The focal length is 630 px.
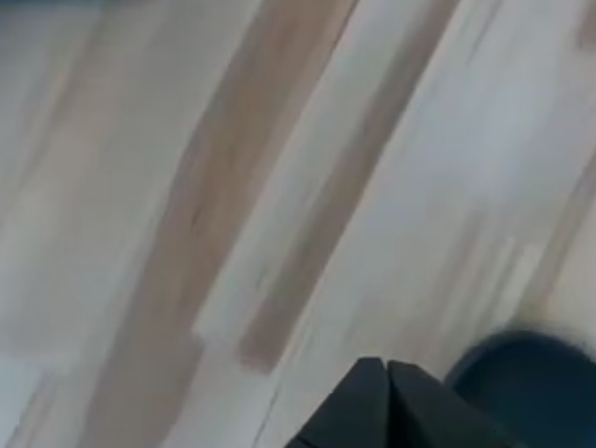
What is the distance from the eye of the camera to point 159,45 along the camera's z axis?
323 mm

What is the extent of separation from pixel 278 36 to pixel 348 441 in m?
0.271

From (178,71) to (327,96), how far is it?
7.4cm

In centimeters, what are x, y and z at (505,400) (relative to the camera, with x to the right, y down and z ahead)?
(8.7, 7.4, 25.4)

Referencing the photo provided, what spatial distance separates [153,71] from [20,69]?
68 millimetres

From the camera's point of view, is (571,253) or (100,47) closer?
(571,253)

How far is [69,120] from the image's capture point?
323 mm

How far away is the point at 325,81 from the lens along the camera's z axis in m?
0.309

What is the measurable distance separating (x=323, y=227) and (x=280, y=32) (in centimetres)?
9.7

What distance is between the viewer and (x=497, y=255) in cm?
28.8

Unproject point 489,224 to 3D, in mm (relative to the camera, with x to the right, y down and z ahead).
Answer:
(89, 0, 290)

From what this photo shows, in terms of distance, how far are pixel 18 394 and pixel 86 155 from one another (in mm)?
120

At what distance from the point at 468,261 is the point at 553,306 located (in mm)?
44

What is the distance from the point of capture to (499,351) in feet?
0.849

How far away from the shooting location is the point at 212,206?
308 millimetres

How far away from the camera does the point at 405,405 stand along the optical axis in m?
0.081

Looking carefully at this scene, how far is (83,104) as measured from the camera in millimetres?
323

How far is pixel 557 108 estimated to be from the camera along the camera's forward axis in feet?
0.965

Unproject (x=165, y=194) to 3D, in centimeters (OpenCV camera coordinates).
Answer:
(-6.3, -1.3, 31.1)
